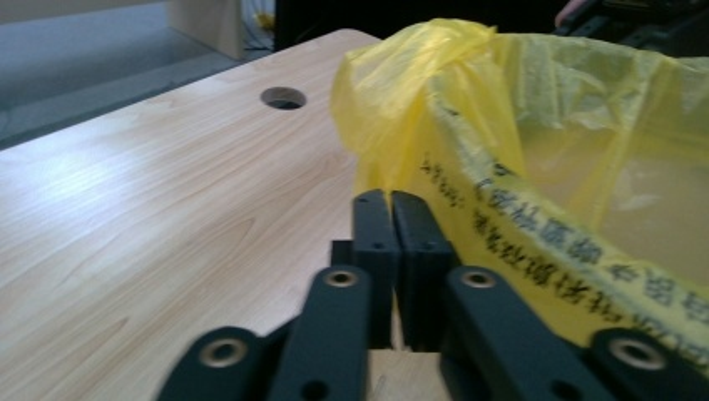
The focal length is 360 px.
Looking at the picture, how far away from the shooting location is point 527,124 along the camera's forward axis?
6.84 inches

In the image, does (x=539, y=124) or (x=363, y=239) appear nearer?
(x=363, y=239)

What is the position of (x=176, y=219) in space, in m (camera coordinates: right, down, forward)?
(-0.124, 0.013, 0.252)

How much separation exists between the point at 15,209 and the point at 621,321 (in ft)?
1.051

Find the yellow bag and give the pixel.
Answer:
[535,151]

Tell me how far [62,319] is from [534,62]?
27.4 cm

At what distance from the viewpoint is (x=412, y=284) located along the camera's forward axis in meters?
0.079

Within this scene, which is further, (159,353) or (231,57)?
(231,57)

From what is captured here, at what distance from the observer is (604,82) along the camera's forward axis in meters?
0.167

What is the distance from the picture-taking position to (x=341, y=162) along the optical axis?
0.326 metres

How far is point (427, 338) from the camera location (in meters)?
0.082

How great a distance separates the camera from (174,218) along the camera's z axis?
0.252 m

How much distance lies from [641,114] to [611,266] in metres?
0.133

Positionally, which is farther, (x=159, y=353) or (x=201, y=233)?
(x=201, y=233)

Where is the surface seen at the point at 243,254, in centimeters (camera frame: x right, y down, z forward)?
(-7.3, 3.6, 23.9)

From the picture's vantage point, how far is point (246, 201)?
275 millimetres

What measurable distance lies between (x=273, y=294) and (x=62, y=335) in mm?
108

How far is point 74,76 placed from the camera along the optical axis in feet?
5.010
